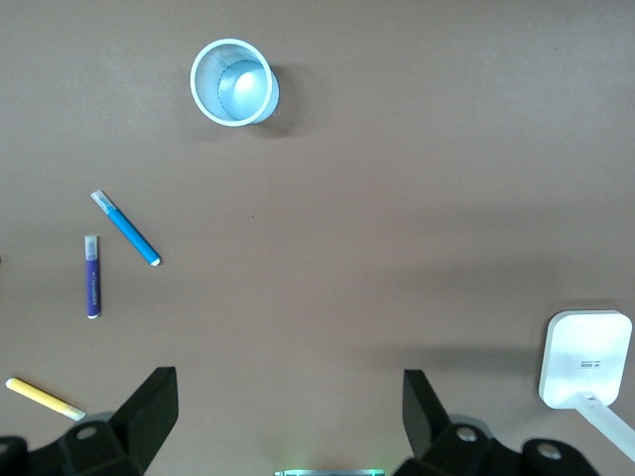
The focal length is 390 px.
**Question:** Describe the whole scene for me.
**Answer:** A mostly empty grey-brown surface is seen from above, with a cup near the top and a few slim markers scattered on the left. A white object with a rounded square head and a handle lies at the right edge. Two dark gripper fingers reach in from the bottom, with a thin green-edged item partly visible between them.

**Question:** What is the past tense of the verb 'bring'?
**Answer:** Brought

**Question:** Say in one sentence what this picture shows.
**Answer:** A robot gripper's camera looks down on a plain grey-brown surface with a light blue cup, some markers and a white square-headed object on it.

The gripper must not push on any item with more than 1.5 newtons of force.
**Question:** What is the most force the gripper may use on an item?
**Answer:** It may use at most 1.5 newtons.

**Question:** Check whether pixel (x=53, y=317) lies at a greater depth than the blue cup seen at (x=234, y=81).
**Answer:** yep

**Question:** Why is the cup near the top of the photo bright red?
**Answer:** The cup isn't red; it is light blue.

